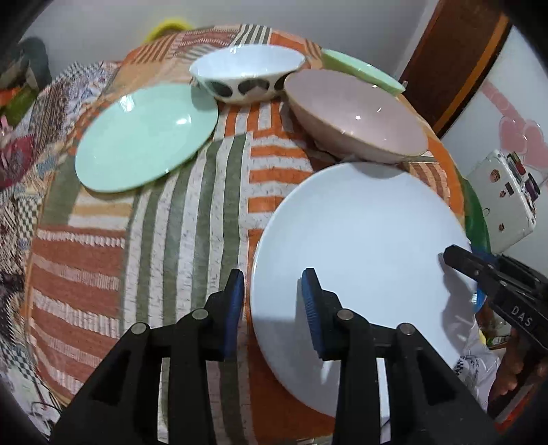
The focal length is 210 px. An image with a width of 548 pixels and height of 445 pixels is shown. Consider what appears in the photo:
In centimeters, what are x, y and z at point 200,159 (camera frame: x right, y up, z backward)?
(-6.7, 5.6, -17.6)

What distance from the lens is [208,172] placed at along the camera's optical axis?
168 millimetres

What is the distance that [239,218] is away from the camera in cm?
15.3

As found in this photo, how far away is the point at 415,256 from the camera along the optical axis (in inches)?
5.67

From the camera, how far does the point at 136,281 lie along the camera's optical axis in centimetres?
13.3

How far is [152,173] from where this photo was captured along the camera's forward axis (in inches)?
6.42

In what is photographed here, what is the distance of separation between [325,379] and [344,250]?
0.087m

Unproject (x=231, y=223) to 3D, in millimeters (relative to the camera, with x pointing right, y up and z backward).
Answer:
(-32, -1, -152)

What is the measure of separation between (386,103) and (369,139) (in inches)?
2.39

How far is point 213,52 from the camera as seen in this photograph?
221 mm

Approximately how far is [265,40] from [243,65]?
0.359m

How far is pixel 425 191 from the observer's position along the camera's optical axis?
0.151 metres

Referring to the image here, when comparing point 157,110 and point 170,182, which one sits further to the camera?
point 157,110

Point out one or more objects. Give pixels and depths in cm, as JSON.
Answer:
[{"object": "pinkish-brown bowl", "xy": [356, 115], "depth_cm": 21.3}, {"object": "large white plate", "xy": [359, 236], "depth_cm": 14.5}, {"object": "striped patchwork cloth", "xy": [178, 212], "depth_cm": 15.5}, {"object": "mint green plate", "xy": [146, 137], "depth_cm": 19.3}]

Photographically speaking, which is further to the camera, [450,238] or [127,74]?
[127,74]

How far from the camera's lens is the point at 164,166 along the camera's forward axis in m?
0.168

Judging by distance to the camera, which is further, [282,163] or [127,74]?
[127,74]

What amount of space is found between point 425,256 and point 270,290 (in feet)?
0.439
